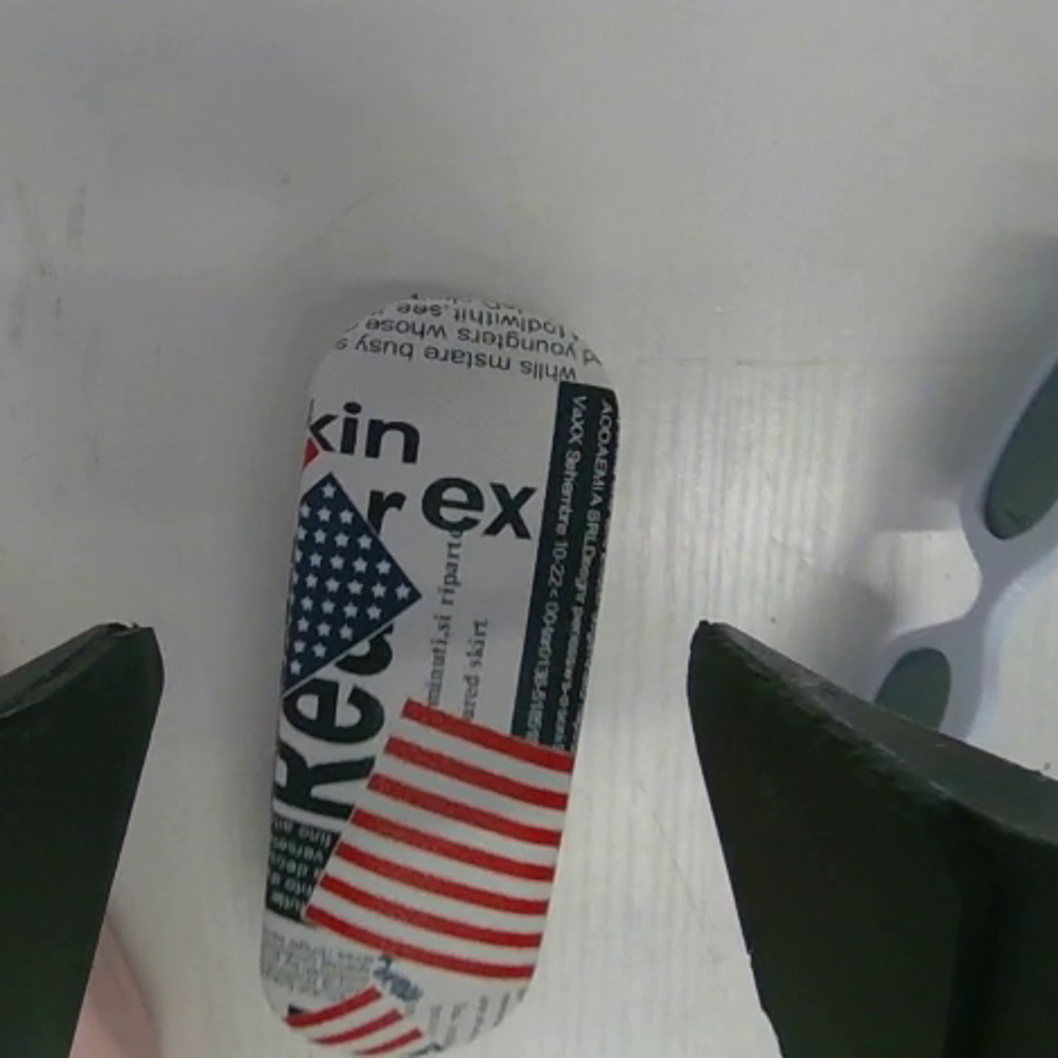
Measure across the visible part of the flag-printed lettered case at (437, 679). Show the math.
Real size ≈ 6.0 cm
Edges: (280, 660), (582, 697)
Apparent size = √((582 - 280)² + (697 - 660)²) = 304 px
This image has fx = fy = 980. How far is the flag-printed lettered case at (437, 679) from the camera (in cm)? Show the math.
Distance from the camera = focal length × real size / apparent size = 980 × 6.0 / 304 = 19.3 cm
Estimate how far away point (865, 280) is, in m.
0.208
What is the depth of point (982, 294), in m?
0.208
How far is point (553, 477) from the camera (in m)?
0.183
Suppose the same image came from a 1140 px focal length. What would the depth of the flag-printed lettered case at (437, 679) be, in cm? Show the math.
Distance from the camera = focal length × real size / apparent size = 1140 × 6.0 / 304 = 22.5 cm
